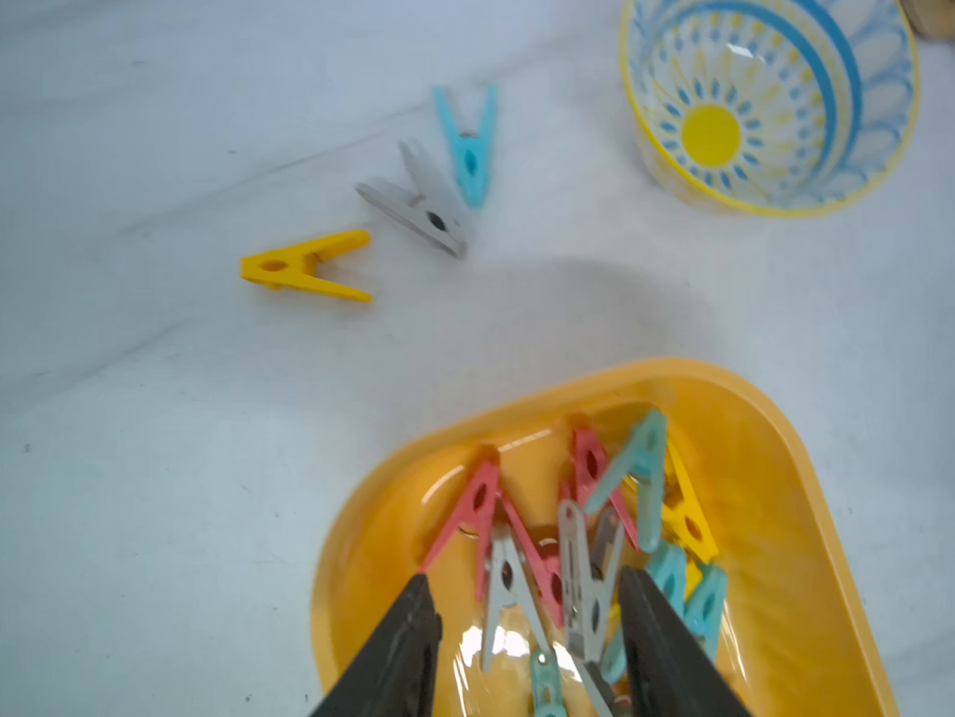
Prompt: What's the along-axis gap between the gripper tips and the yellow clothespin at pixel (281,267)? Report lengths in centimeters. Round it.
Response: 11 cm

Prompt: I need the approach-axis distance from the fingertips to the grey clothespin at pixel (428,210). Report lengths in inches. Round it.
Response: 5 in

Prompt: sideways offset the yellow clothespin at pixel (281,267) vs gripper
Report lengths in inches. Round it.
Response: left 4 in

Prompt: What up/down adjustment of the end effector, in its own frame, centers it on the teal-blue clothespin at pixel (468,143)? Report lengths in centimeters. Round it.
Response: up 9 cm

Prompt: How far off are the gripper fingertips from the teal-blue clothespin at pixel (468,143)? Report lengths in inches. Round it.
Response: 7 in

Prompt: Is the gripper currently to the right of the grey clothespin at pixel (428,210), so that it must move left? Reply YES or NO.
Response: YES

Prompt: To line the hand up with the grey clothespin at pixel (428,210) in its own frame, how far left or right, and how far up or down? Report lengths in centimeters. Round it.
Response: left 4 cm; up 6 cm

